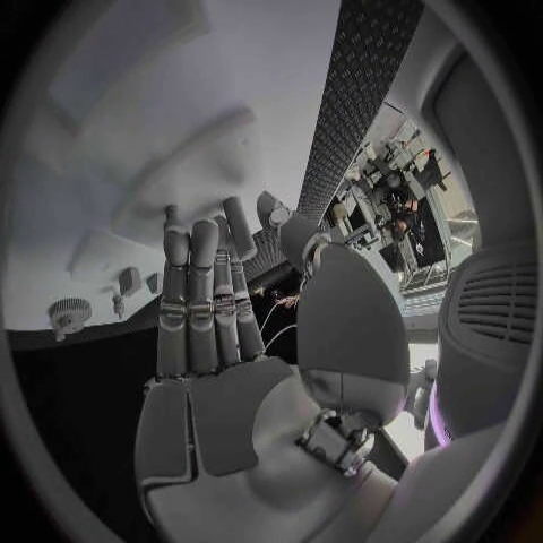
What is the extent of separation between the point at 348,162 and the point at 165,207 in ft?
0.72

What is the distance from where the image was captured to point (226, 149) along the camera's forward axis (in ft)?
0.27

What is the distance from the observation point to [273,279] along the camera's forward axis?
4.559 ft

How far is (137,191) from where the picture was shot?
0.221 feet

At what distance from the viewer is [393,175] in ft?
4.26

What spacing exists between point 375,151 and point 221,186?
2.38 m

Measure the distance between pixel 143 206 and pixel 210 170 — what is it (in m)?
0.05

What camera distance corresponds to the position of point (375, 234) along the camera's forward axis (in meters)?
1.01

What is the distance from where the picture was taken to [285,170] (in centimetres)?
13.1

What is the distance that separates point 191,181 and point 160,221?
3.9cm

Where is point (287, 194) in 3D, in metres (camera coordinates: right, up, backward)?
(0.024, 0.073, -0.171)

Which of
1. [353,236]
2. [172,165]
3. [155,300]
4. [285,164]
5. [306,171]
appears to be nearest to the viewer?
[172,165]

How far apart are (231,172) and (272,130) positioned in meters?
0.04

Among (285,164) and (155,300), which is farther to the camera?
(155,300)

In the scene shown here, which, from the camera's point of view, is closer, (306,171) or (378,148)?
(306,171)

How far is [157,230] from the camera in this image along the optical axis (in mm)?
104

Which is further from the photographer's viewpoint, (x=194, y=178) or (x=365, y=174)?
(x=365, y=174)

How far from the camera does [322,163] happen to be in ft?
0.50

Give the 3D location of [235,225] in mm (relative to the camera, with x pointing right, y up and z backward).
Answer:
(-24, 27, -112)

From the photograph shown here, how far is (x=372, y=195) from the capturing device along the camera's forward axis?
1.73m

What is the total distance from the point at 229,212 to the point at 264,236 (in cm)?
16.1

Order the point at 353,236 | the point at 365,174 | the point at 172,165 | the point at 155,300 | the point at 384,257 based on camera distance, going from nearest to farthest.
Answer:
the point at 172,165, the point at 155,300, the point at 353,236, the point at 365,174, the point at 384,257

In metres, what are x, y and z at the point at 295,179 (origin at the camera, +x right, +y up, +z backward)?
(0.030, 0.079, -0.152)
